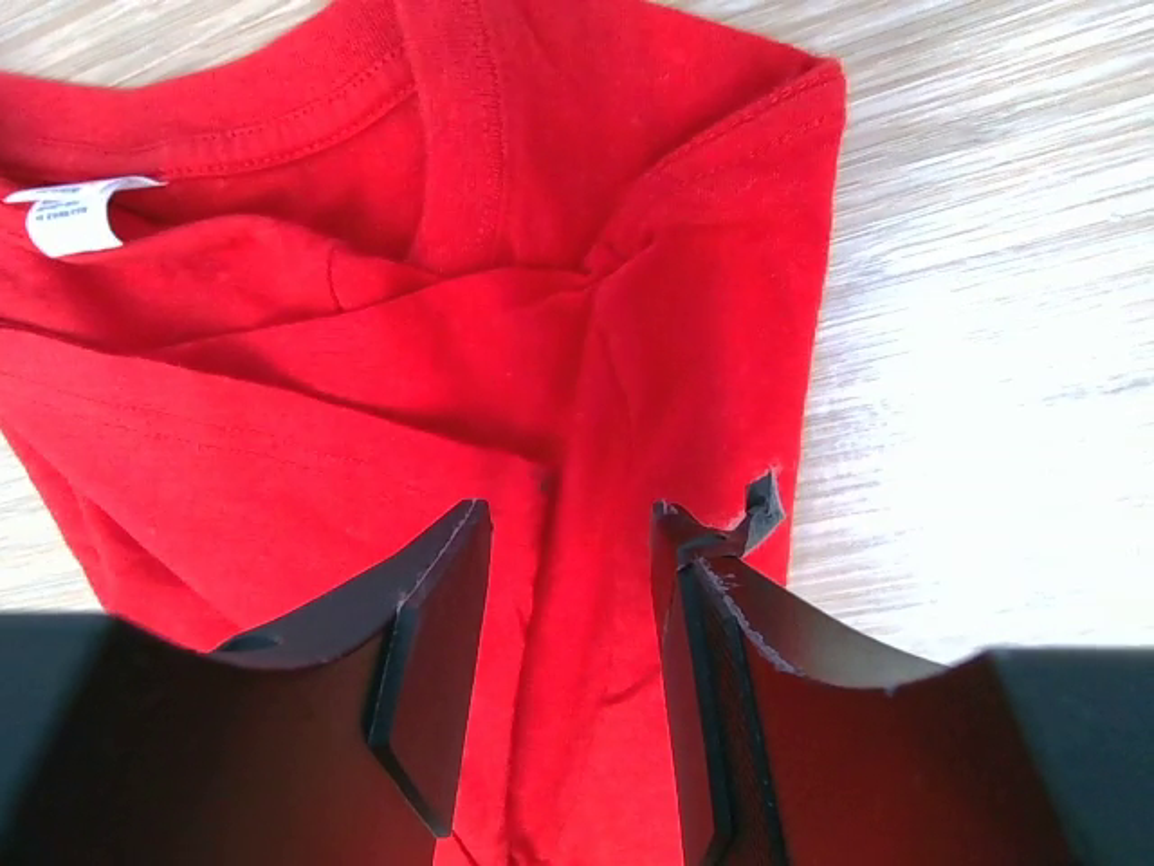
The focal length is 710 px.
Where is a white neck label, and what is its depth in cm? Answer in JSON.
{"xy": [65, 221], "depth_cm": 16.8}
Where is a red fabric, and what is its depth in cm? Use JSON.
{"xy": [462, 248], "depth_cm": 16.6}
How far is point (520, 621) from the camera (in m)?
0.187
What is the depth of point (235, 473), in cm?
19.0
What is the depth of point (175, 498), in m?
0.197
